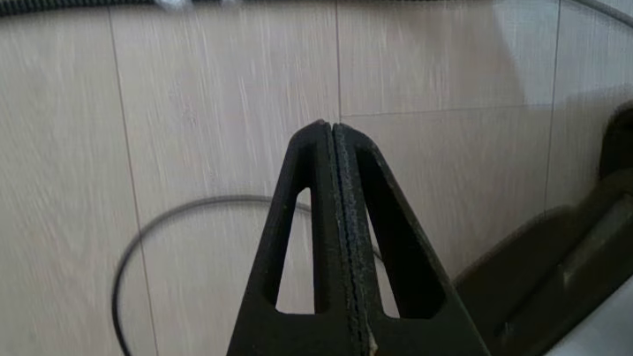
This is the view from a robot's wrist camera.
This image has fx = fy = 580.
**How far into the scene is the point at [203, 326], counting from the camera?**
41.7 cm

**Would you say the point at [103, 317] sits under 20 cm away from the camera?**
no

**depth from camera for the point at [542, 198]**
40.9 cm

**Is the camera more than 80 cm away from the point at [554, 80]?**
no

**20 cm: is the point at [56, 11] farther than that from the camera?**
yes

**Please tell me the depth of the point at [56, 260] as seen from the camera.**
39.1 cm

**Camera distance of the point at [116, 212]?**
38.5 cm

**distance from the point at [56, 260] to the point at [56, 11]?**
16.9 cm

